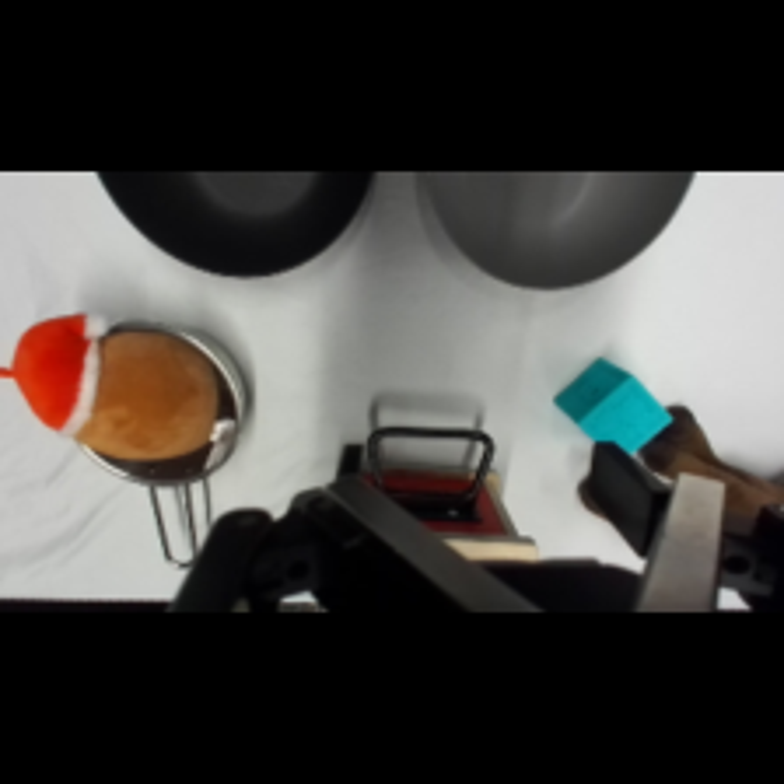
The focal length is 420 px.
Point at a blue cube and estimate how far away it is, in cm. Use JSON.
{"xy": [614, 404], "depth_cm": 33.2}
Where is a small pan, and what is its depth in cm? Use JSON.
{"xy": [183, 467], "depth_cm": 34.6}
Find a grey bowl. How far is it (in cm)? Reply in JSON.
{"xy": [554, 225], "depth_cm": 33.3}
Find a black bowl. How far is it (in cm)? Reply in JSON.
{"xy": [236, 218], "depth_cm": 32.0}
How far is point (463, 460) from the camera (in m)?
0.399
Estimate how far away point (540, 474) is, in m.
0.408
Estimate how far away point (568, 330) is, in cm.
36.3
